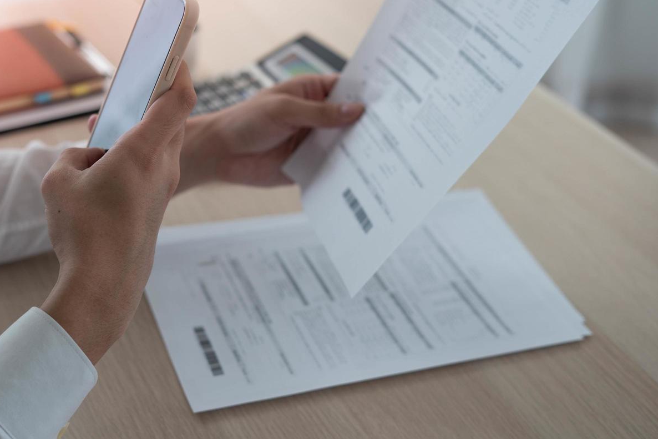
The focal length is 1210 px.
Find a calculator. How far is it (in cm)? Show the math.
Location: (267, 74)
Opposite edges: (192, 110), (333, 51)
Size in the image = √((333 - 192)² + (110 - 51)²) = 153 px
Real size ≈ 13.7 cm
Distance = focal length · real size / size in the image = 1210 · 13.7 / 153 = 108.3 cm
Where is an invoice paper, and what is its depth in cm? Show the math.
Location: (333, 334)
Opposite edges: (157, 318), (558, 292)
Size in the image = √((558 - 157)² + (318 - 292)²) = 402 px
Real size ≈ 27.8 cm
Distance = focal length · real size / size in the image = 1210 · 27.8 / 402 = 83.7 cm
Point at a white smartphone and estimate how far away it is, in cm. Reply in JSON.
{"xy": [147, 57], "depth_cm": 74.4}
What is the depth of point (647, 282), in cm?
87.1
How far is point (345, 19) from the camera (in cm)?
124.6
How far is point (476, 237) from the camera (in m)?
0.913
